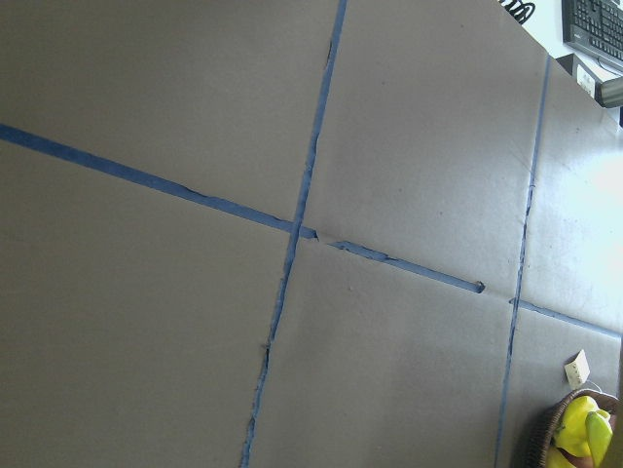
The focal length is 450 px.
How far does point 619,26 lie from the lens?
3.576 ft

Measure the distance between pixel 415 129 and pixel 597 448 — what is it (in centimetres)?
47.1

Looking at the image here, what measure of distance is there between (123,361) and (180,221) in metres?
0.111

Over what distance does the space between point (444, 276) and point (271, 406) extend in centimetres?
26.7

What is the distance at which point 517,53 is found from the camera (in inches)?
26.00

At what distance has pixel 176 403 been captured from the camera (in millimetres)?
351

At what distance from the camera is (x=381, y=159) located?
489mm

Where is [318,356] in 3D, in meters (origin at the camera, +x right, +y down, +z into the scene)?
(0.007, 0.115, 0.435)

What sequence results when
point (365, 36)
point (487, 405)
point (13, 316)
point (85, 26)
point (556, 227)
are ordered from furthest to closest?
point (556, 227) → point (487, 405) → point (365, 36) → point (85, 26) → point (13, 316)

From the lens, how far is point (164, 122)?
1.149 feet

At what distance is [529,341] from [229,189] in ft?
1.697

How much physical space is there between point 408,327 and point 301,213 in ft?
0.628

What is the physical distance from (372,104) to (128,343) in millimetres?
333

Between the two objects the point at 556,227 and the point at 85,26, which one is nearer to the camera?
the point at 85,26

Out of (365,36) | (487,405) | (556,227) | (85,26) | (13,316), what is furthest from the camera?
(556,227)

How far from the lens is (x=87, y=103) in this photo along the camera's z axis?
31.8cm

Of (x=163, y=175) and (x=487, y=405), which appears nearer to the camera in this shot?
(x=163, y=175)

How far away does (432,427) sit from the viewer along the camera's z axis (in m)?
0.532

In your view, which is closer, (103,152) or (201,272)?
(103,152)

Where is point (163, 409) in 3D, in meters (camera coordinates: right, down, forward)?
(-0.114, 0.132, 0.345)

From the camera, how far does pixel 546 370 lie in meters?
0.693

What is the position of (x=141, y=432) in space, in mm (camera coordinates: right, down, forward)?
(-126, 145, 336)

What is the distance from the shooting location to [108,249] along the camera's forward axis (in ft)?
1.064
